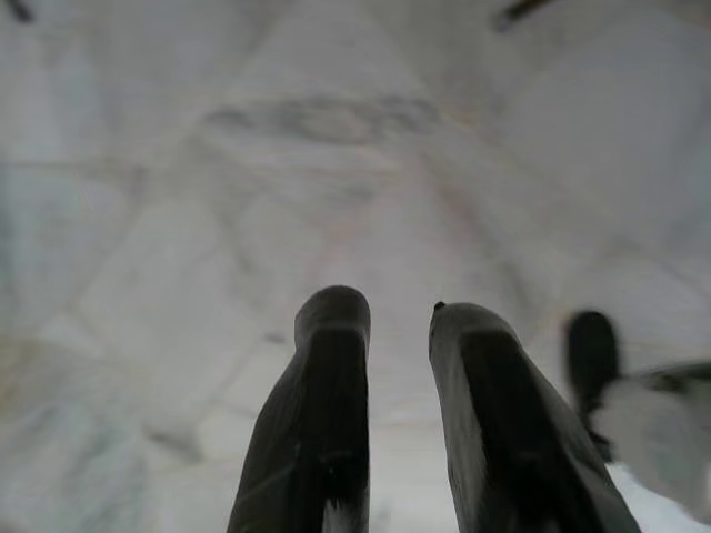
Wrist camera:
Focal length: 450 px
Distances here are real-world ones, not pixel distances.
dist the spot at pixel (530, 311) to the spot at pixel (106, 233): 724mm
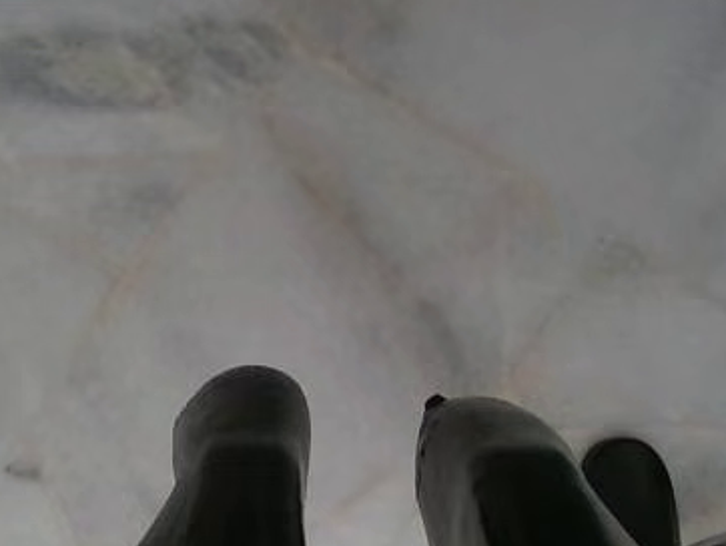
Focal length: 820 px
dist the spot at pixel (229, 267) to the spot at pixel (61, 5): 272mm
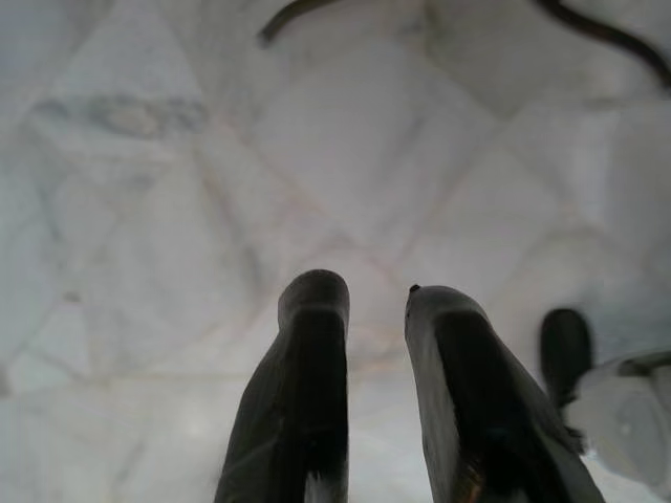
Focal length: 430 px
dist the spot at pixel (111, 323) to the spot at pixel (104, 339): 32mm
